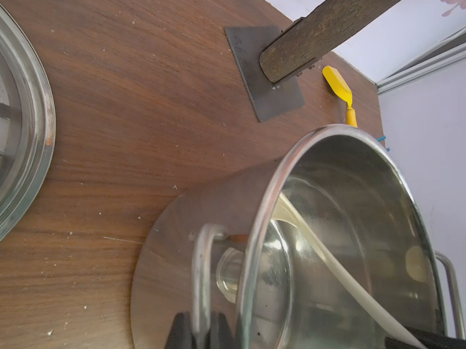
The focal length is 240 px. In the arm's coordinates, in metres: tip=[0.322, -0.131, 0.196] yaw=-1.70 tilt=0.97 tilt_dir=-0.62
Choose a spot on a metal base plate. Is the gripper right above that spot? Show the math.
Metal base plate: at (276, 101)
Spot straight below the gripper: (198, 310)
Offset right in the image: about 0.255 m
Offset up in the image: about 0.272 m
Image right, in the arm's axes = (cos(yaw), sin(yaw)) = (cos(-1.70), sin(-1.70)) = (-0.129, -0.992)
Image up, in the arm's axes = (-sin(yaw), cos(yaw)) = (0.992, -0.129)
Move = offset right * image right + offset up * image up = 0.255 * (-0.129, -0.992) + 0.272 * (0.992, -0.129) = (0.237, -0.288) m
Goal = tip + move = (0.322, -0.131) + (0.237, -0.288) = (0.559, -0.419) m
Distance to move = sqrt(0.237^2 + (-0.288)^2) = 0.373 m
Lined up (within 0.02 m)? 0.373 >= 0.02, so no
